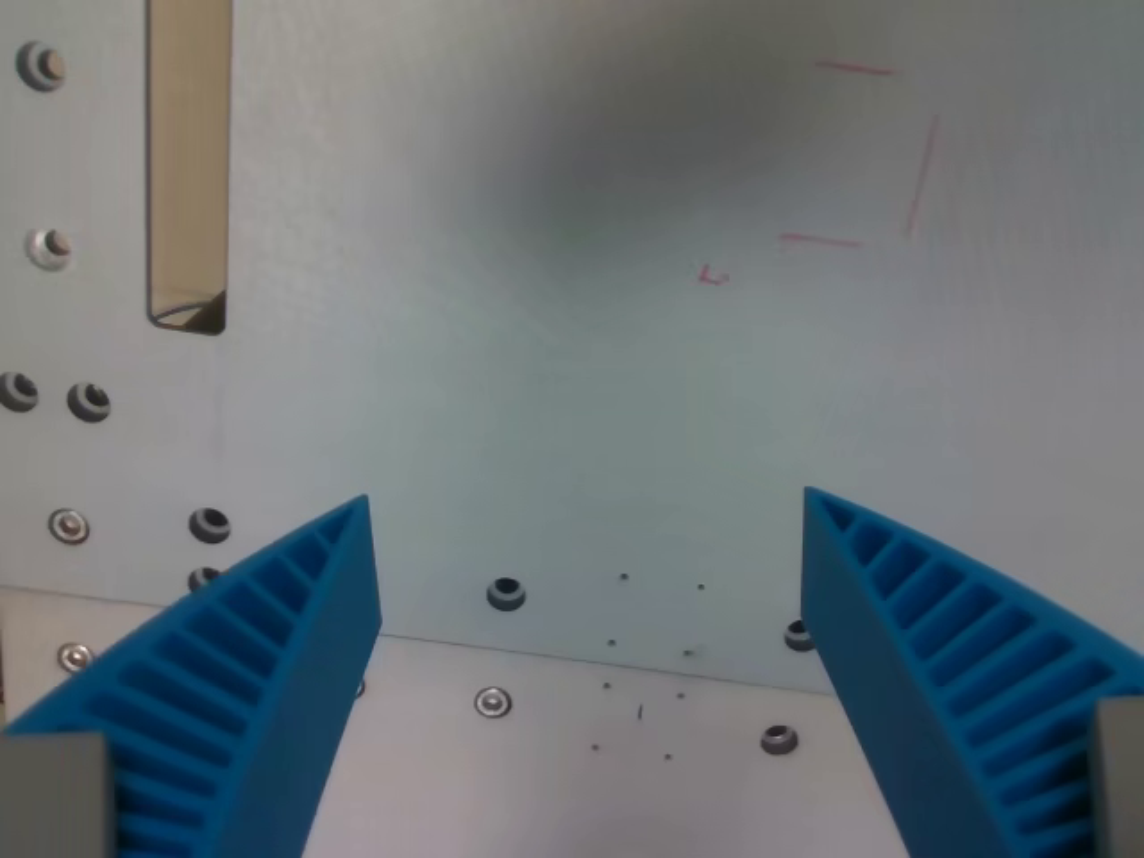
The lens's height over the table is 43 cm.
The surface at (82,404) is 0 cm above the table.
